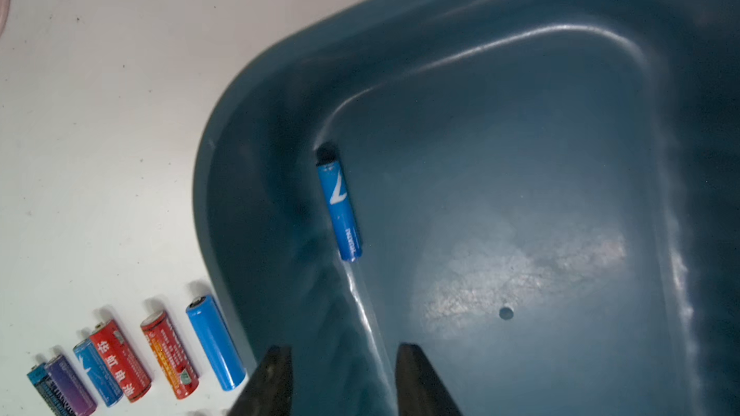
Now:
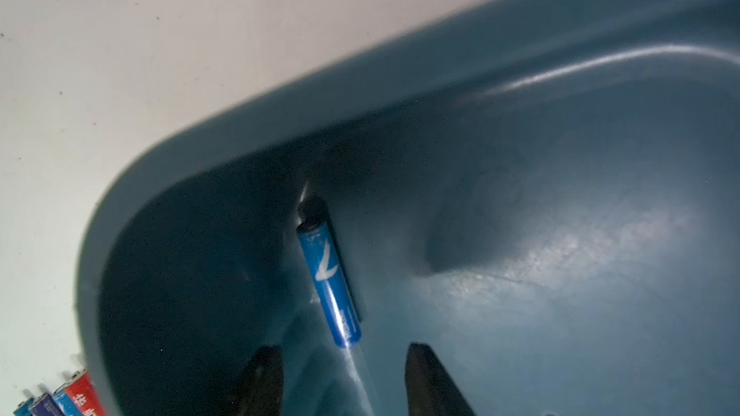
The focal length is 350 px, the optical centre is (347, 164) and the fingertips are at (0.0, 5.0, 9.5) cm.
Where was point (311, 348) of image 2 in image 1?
[322, 266]
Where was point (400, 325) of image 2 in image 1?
[391, 244]
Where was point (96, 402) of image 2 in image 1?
[118, 347]
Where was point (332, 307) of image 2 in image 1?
[341, 226]
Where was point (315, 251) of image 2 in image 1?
[330, 179]
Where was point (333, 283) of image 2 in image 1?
[343, 206]
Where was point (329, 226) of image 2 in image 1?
[340, 164]
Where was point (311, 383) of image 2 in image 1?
[322, 296]
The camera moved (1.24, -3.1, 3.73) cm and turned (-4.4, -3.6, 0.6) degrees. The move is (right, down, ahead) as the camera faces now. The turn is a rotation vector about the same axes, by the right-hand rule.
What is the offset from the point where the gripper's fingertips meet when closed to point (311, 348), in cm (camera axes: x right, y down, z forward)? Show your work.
Match in image 1: (322, 266)
Lens distortion: small
With the camera's turn undone = (322, 266) rotated by (4.4, 3.6, -0.6) degrees = (345, 237)
Shift in y = 237 - 348 = -111 px
Pixels from centre = 237 - 164 = 73 px
Depth = (focal length × move down - pixels from centre × move ahead) / shift = (350 × (-3.1) - 73 × 3.73) / (-111) = (-1085 - 272.29) / (-111) = -1357.29 / (-111) = 12.2 cm
Right of the camera ≈ -1.3 cm
Down from the camera ≈ 6.0 cm
From the fingertips = (right, down, depth) - fingertips = (-1.3, 6.0, 12.2) - (0.0, 5.0, 9.5) = (-1.3, 1.0, 2.7) cm
Is that point where the fingertips would close? no
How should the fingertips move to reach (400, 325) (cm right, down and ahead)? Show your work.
Match in image 1: (391, 244)
Lens distortion: small
With the camera's turn undone = (391, 244) rotated by (4.4, 3.6, -0.6) degrees = (413, 216)
Shift in y = 216 - 325 = -109 px
Pixels from centre = 216 - 164 = 52 px
Depth = (focal length × move down - pixels from centre × move ahead) / shift = (350 × (-3.1) - 52 × 3.73) / (-109) = (-1085 - 193.96) / (-109) = -1278.96 / (-109) = 11.7 cm
Right of the camera ≈ 1.8 cm
Down from the camera ≈ 5.1 cm
From the fingertips = (right, down, depth) - fingertips = (1.8, 5.1, 11.7) - (0.0, 5.0, 9.5) = (1.8, 0.1, 2.2) cm
Is that point where the fingertips would close? no
